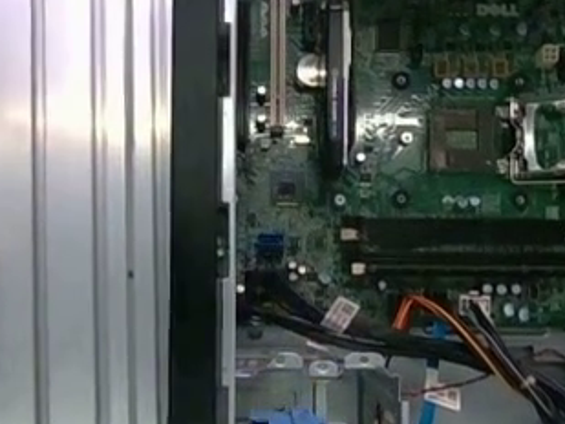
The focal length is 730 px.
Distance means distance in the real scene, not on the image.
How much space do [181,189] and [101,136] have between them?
0.20 meters

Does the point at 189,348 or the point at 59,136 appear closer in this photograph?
the point at 189,348

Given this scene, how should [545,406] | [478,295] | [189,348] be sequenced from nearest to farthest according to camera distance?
1. [189,348]
2. [545,406]
3. [478,295]

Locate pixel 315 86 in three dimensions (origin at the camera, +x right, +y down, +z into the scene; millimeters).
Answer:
(20, -76, 463)

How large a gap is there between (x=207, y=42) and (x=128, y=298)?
21.4 cm

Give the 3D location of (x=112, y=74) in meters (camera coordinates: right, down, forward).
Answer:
(-0.112, -0.090, 0.488)

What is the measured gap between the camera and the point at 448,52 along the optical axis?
475 mm

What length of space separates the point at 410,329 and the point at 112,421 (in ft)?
0.65

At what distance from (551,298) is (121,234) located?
0.901ft

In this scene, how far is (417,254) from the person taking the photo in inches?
17.67

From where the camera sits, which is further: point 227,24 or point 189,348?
point 227,24

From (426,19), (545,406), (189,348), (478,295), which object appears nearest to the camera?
(189,348)

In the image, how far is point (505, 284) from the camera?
44.9cm

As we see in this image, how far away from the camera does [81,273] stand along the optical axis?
0.47m

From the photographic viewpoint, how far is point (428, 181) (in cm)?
46.1

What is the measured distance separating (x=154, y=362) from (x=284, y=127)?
0.559 ft

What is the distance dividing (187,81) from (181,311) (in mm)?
94

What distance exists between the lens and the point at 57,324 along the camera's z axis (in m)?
0.46

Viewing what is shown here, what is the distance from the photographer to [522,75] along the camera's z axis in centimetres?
47.3

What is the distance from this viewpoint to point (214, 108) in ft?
1.00

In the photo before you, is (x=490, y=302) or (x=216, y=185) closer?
(x=216, y=185)

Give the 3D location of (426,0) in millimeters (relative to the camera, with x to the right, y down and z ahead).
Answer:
(90, -131, 480)

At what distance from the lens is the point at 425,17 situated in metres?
0.48
